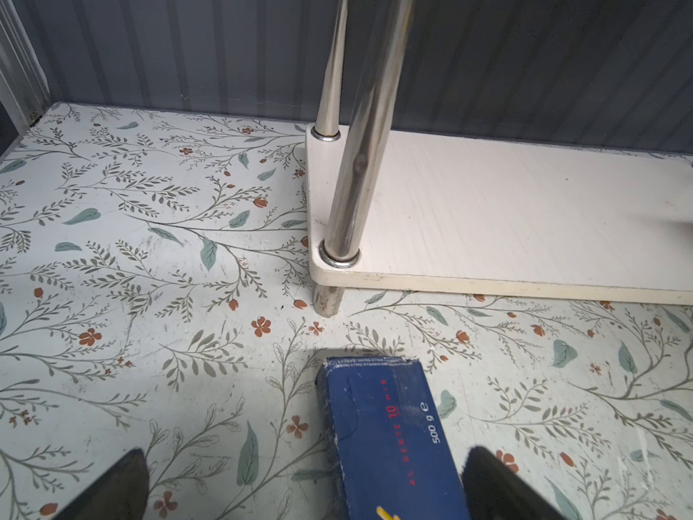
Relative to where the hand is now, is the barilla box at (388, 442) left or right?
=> right
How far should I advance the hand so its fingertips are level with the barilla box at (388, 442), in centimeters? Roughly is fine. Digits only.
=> 7
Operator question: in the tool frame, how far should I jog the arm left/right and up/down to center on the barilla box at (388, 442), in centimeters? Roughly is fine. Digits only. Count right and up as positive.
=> [5, -7]
